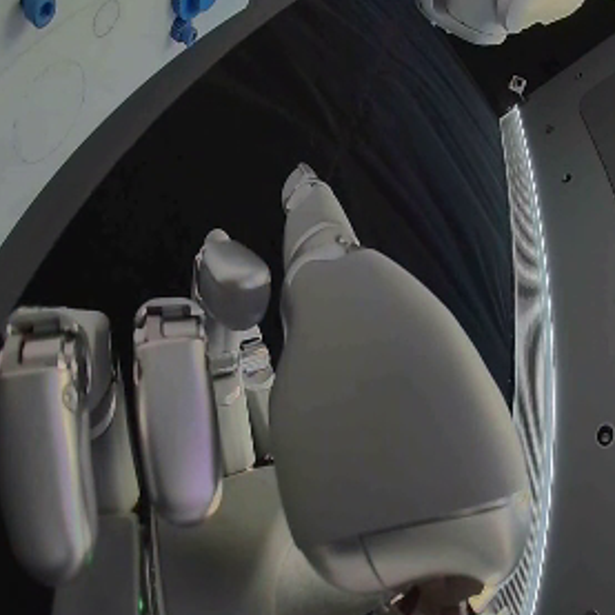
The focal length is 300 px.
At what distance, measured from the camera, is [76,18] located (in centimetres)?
11.2

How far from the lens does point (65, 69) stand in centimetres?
13.0

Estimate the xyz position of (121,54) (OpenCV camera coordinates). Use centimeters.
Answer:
(-14.4, -15.5, 17.2)

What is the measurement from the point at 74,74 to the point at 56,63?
22mm

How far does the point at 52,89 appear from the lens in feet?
0.423

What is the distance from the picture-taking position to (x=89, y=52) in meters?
0.141

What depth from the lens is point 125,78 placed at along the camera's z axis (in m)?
0.196

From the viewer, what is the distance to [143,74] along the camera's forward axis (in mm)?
216

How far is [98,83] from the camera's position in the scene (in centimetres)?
16.9

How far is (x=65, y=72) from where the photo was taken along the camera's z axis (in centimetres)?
13.1

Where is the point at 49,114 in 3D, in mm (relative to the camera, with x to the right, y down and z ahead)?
(-172, -101, 139)

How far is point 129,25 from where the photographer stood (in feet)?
0.524

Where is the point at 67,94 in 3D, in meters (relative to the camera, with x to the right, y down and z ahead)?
(-0.164, -0.115, 0.145)
